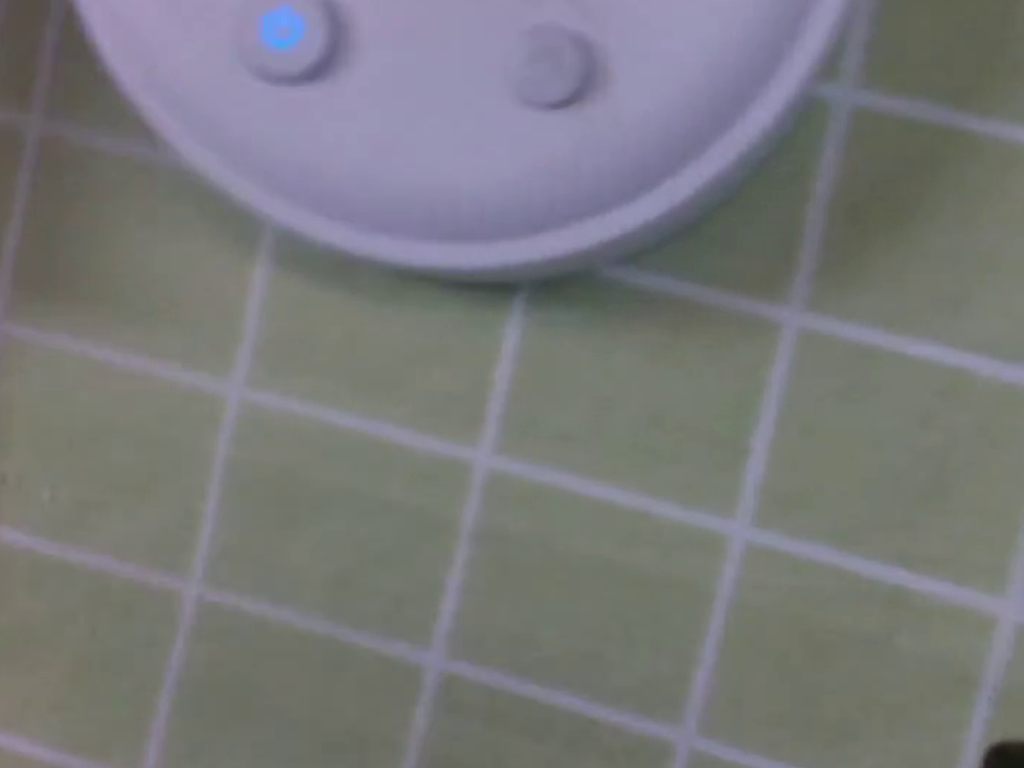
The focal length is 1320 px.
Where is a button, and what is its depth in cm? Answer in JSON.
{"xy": [552, 79], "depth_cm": 20.3}
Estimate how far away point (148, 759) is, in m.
0.251
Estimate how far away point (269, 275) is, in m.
0.243
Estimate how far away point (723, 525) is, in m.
0.235
